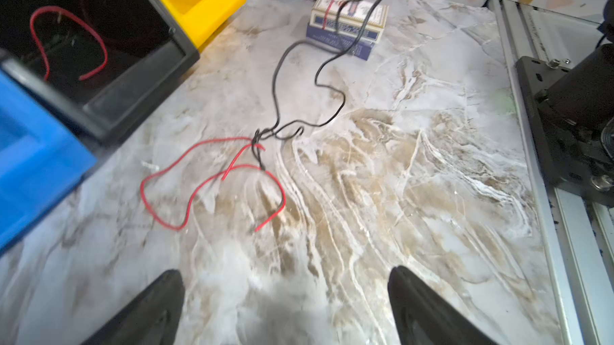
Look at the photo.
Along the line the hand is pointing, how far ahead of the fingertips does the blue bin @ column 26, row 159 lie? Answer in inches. ~1.6 in
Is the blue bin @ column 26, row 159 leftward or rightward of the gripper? left
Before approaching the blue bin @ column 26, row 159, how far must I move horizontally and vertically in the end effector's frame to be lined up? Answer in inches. 5.2 in left, 1.2 in up
